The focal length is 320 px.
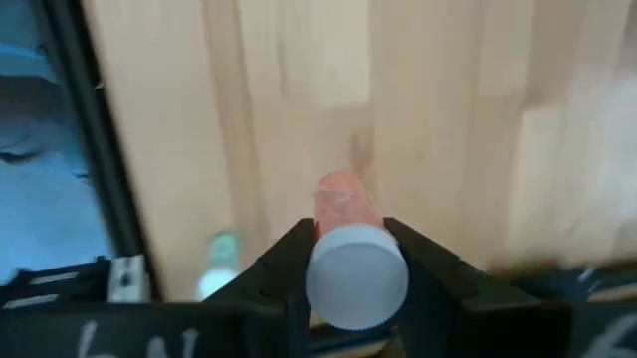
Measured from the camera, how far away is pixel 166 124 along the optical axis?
0.238 m

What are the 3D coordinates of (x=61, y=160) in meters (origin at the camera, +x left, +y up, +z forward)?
(0.499, 0.028, 0.618)

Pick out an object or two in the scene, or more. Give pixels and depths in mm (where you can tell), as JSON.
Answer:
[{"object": "green bottle", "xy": [220, 263]}, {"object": "pink bottle", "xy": [345, 203], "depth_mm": 106}]

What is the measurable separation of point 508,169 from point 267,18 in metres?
0.251

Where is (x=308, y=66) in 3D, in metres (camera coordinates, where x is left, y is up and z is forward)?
(0.007, 0.082, 0.241)

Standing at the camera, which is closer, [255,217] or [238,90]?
[238,90]

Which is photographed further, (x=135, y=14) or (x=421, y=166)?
(x=421, y=166)

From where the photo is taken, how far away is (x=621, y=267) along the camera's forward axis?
0.359 m

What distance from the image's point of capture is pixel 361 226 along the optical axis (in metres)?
0.081

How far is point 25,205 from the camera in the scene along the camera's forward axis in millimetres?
960

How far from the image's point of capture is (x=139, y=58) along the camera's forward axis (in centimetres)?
22.1

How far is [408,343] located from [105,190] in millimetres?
243

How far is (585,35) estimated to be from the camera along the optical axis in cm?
27.1

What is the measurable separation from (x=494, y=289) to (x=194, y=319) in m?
0.054

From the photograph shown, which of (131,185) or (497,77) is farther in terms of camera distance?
(497,77)

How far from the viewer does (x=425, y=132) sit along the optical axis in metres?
0.274

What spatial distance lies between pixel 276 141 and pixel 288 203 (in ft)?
0.178

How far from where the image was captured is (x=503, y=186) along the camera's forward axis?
0.999 feet
